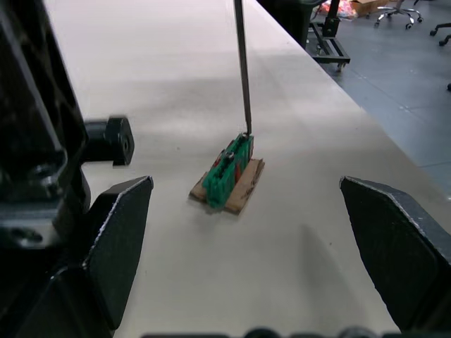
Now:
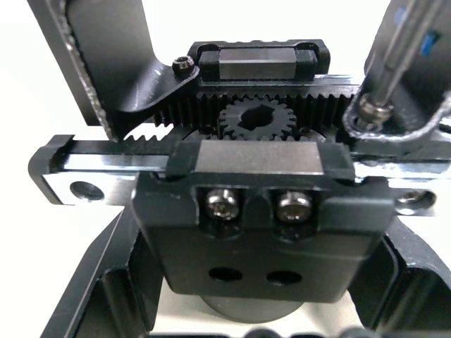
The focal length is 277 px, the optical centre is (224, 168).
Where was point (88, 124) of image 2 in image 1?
out of view
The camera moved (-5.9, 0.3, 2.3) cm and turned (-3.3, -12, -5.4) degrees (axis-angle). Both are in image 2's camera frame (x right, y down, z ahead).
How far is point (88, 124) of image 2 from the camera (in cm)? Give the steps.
In image 1: out of view, so can't triangulate
Depth ~ 5.5 cm
